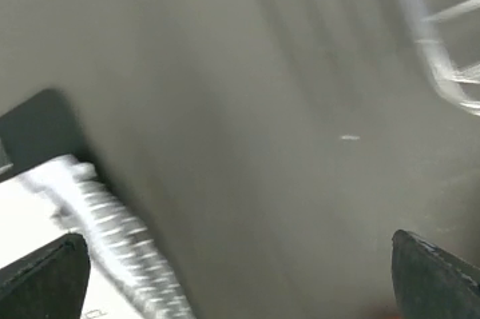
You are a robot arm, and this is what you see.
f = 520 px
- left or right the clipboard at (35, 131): Left.
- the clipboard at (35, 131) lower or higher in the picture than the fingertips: Higher.
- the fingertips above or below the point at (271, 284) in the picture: Above.
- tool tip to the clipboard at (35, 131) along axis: 14.7 centimetres.
